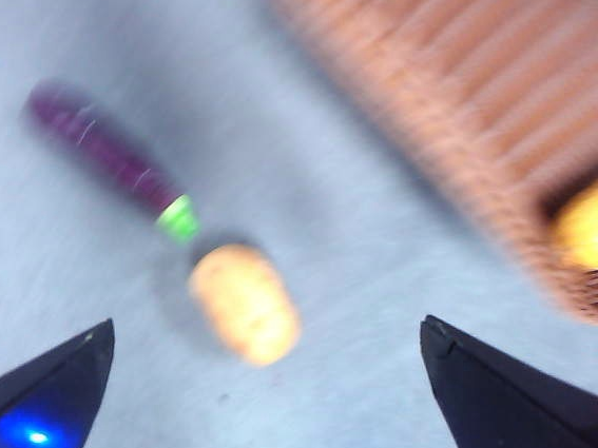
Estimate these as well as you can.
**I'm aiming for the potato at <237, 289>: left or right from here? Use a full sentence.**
In this image, the potato at <237, 289> sits on the gripper's left.

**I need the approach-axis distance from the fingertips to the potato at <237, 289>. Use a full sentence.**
In the pointing direction, the distance still to close between the jaws and the potato at <237, 289> is 188 millimetres.

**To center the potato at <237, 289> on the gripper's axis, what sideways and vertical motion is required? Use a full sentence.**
The sideways and vertical offset from the gripper's axis to the potato at <237, 289> is 22 millimetres to the left and 81 millimetres down.

